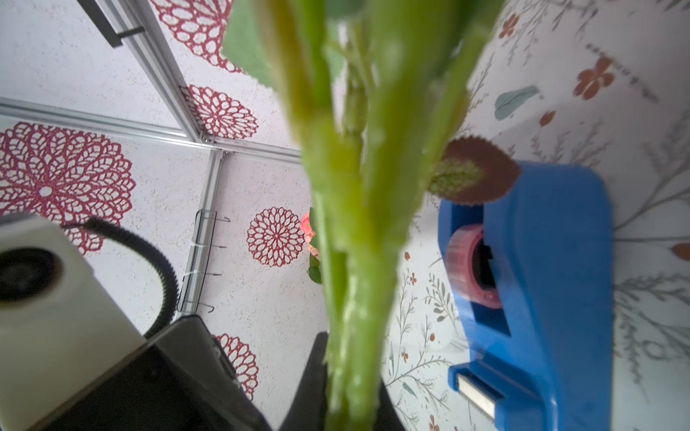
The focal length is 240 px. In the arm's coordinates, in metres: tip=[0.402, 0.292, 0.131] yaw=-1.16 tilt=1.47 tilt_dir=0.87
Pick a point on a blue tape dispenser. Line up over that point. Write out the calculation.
Blue tape dispenser: at (525, 247)
Spot straight below the gripper: (510, 356)
Offset right in the picture ≈ 0.035 m
Offset up in the picture ≈ 0.033 m
Picture right, in the arm's axes = (cos(yaw), sin(yaw)) = (cos(-1.16), sin(-1.16)) = (0.399, -0.917)
Picture up, in the arm's axes = (-sin(yaw), cos(yaw)) = (0.917, 0.399)
Move = offset right * picture right + offset up * picture up = 0.035 * (0.399, -0.917) + 0.033 * (0.917, 0.399) = (0.044, -0.019) m
Goal = tip + move = (0.402, 0.292) + (0.044, -0.019) = (0.446, 0.273) m
Length of the move = sqrt(0.044^2 + (-0.019)^2) = 0.048 m
Lined up before the move (within 0.02 m)? 0.048 >= 0.02, so no
